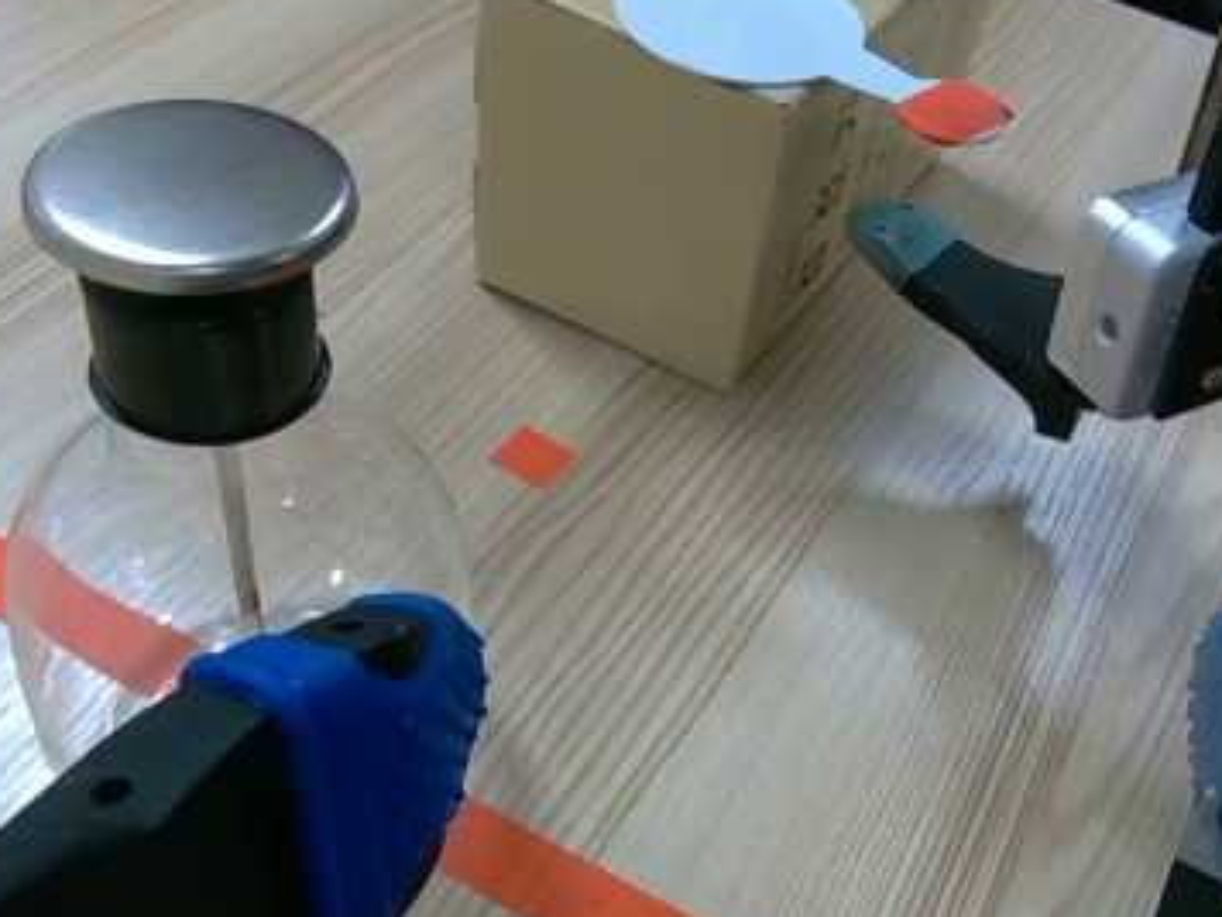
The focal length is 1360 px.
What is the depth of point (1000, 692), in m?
0.362
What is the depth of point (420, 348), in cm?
41.7
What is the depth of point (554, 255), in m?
0.418
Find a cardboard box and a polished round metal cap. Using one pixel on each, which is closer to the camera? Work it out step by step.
Cardboard box: pixel (664, 207), depth ~ 38.7 cm
Polished round metal cap: pixel (159, 194), depth ~ 20.5 cm
Compare the depths: 20.5 < 38.7
Closer to the camera: polished round metal cap
